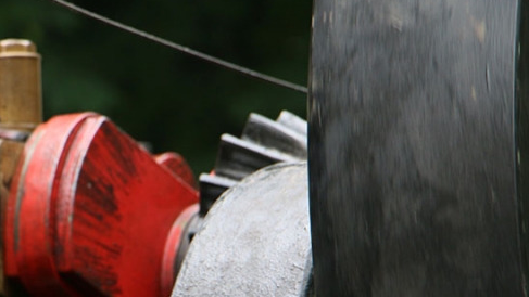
Euclidean distance the brass fitting at (15, 82) to the red metal component at (95, 228) ... 20 cm
